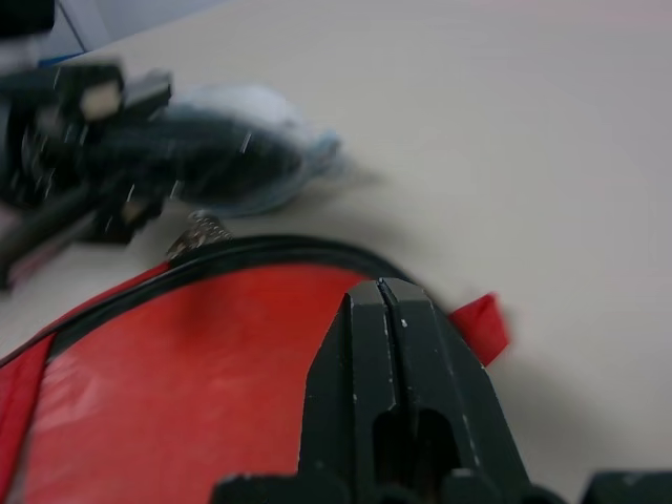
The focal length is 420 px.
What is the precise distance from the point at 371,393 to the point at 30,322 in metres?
0.230

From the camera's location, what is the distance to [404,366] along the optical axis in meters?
0.065

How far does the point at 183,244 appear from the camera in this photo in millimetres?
222

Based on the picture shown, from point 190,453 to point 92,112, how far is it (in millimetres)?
130

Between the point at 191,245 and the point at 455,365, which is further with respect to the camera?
the point at 191,245

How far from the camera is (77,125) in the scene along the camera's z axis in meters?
0.150

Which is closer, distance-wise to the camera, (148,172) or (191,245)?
(148,172)

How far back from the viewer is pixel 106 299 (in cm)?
19.2

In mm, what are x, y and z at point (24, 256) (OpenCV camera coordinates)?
(-102, 2, 136)

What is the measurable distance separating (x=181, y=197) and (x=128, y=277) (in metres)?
0.091

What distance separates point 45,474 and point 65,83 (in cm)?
13.7

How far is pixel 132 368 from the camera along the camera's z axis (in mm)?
170

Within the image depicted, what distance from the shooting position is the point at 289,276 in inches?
7.58

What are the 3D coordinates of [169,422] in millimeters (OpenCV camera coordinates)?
(-60, 64, 153)

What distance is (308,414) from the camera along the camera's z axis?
0.201 feet

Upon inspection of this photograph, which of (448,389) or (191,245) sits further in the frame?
(191,245)

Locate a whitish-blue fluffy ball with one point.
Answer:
(256, 104)

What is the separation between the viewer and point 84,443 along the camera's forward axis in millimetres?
148
